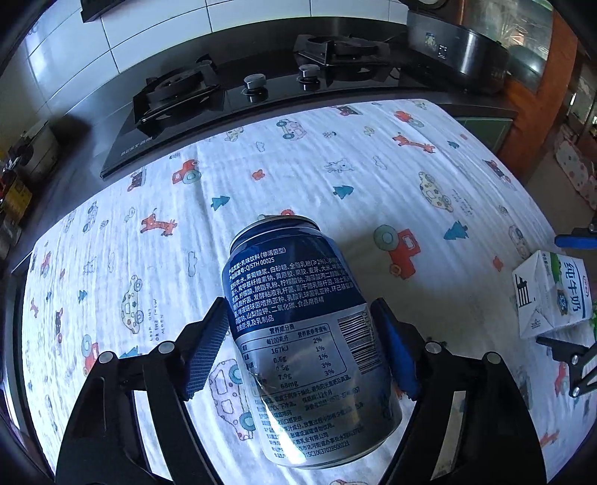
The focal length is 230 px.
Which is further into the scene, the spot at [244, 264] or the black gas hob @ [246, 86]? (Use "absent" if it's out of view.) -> the black gas hob @ [246, 86]
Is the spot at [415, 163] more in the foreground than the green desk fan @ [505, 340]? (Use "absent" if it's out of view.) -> absent
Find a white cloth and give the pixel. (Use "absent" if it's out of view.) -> [335, 175]
